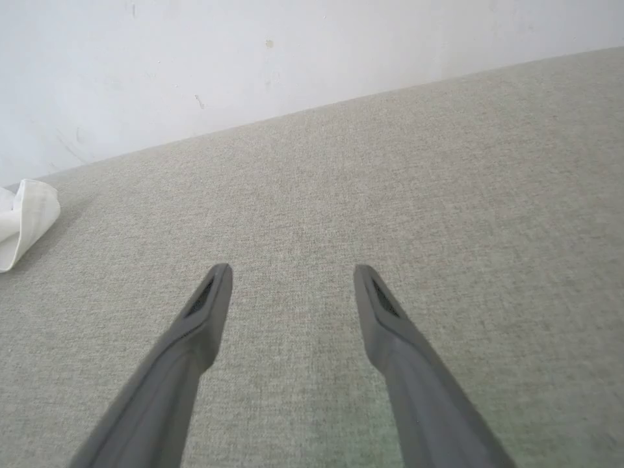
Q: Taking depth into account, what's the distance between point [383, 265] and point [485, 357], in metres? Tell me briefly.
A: The vector from point [383, 265] to point [485, 357] has a length of 0.055 metres.
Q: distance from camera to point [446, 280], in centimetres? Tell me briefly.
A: Looking through the camera, point [446, 280] is about 14.3 centimetres away.
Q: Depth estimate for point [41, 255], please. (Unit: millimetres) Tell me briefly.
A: Point [41, 255] sits 227 millimetres from the camera.
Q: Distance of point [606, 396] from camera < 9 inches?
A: yes
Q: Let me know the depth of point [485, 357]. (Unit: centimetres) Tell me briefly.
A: The distance from the camera to point [485, 357] is 11.9 centimetres.
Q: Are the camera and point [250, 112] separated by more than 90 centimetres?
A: no
